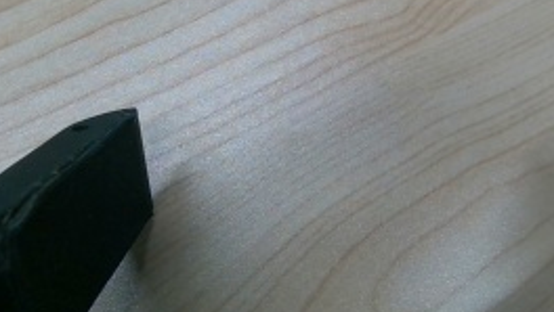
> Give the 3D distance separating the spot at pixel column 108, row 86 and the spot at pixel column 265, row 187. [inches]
2 inches
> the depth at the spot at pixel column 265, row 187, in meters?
0.10 meters
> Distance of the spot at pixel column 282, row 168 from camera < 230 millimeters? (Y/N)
Y
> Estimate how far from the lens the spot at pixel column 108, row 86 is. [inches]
4 inches
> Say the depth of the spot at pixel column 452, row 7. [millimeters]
109 millimeters
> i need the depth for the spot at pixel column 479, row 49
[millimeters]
105 millimeters
